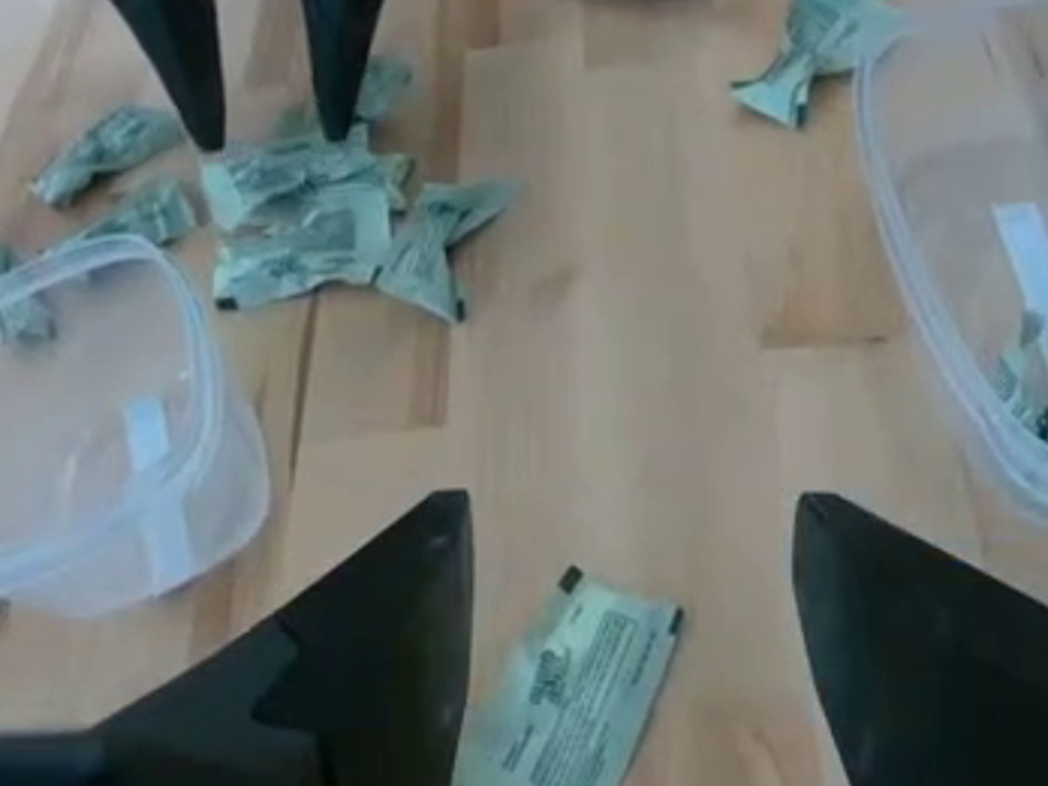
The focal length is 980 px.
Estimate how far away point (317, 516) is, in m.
0.264
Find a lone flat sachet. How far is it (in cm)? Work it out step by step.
Location: (576, 697)
Edges: (500, 681), (641, 742)
Size in pixels = √((641 - 500)² + (742 - 681)²) = 154 px
Actual size ≈ 3.5 cm
Depth = focal length · actual size / size in pixels = 980 · 3.5 / 154 = 22.3 cm
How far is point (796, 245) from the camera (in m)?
0.281
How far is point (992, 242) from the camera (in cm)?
26.9
